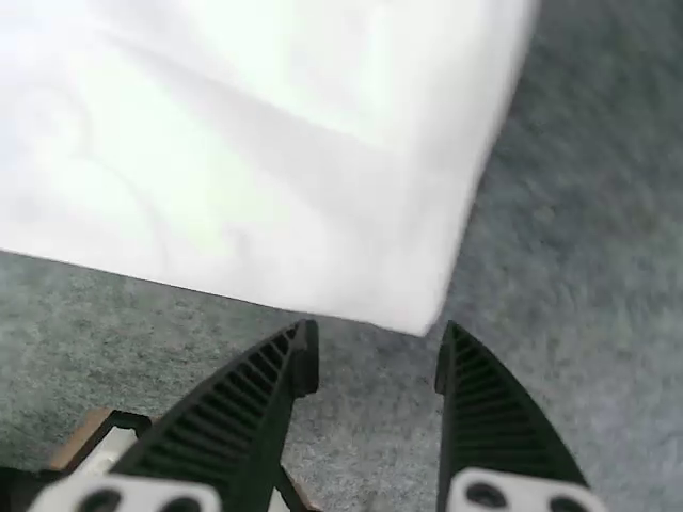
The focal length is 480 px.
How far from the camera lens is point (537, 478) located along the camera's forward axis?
77 millimetres

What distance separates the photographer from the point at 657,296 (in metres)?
0.186

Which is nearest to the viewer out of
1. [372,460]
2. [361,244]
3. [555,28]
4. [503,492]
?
[503,492]

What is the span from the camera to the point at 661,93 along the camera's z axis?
0.153m

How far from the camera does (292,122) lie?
0.161 m

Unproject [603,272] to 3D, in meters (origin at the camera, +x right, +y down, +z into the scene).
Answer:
(0.100, 0.008, 0.182)

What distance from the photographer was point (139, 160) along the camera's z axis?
169 mm

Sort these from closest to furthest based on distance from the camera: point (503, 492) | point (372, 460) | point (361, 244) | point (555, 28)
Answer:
point (503, 492) < point (555, 28) < point (361, 244) < point (372, 460)

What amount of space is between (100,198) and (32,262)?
0.044 meters

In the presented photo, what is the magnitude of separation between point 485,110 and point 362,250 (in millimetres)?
64

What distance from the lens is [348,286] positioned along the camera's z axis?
188 mm

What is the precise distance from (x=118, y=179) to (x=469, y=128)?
4.80 inches

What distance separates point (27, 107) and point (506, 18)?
156 millimetres

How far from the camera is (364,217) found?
0.574 ft

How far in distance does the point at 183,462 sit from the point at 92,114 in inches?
5.00

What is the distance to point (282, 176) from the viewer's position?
0.169 m

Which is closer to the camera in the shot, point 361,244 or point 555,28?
point 555,28

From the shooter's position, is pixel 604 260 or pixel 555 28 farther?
pixel 604 260

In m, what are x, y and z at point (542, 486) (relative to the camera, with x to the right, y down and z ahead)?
(0.031, 0.036, 0.073)

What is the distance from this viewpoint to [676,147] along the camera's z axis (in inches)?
6.31

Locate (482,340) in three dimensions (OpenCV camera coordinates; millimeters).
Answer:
(60, 37, 198)

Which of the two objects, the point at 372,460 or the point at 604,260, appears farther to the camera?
the point at 372,460

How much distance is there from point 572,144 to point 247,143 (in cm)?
10.9
